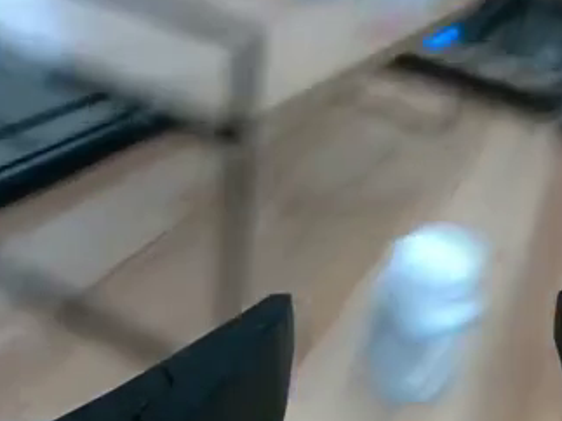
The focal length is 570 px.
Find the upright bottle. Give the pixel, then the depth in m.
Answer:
(418, 310), 0.262 m

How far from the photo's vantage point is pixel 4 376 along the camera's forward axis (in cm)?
29.0

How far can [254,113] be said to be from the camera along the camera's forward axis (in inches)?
8.84

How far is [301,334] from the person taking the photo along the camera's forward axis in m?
0.329

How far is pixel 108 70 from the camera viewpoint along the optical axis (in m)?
0.239

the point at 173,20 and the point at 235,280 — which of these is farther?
the point at 235,280

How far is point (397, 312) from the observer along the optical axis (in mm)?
271

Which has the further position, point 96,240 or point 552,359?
point 96,240

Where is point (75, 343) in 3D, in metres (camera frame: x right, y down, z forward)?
(-0.105, 0.069, 0.310)

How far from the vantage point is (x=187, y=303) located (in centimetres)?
34.2

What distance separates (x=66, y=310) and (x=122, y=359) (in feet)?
0.162

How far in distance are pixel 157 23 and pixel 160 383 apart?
253mm

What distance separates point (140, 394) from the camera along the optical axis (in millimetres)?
70

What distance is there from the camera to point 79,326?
321mm

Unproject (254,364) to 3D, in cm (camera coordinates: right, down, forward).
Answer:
(-0.3, 2.2, 8.2)

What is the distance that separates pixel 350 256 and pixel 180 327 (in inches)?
5.13

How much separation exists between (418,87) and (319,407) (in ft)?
1.657

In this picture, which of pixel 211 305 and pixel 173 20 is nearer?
pixel 173 20
